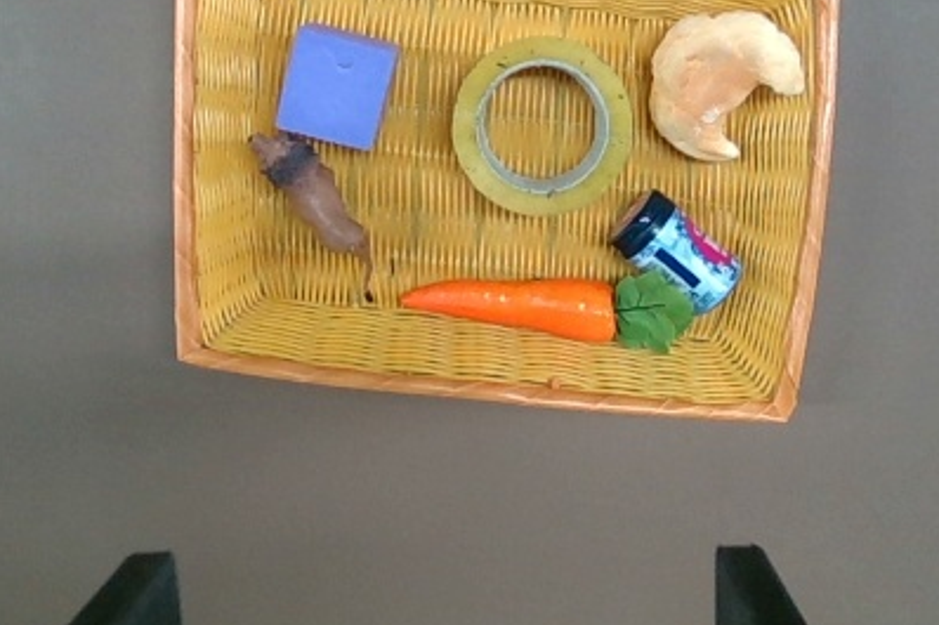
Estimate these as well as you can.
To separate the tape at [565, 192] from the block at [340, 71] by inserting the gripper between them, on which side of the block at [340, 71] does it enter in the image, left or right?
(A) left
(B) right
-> B
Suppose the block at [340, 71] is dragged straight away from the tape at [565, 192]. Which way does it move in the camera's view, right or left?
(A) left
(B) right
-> A
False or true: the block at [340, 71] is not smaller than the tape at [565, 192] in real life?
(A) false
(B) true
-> A
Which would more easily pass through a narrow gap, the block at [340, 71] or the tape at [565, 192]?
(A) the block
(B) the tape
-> A
